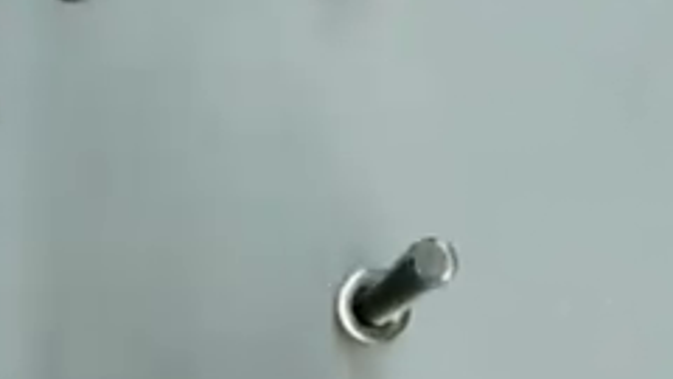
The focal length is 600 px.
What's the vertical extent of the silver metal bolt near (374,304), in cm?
6.0

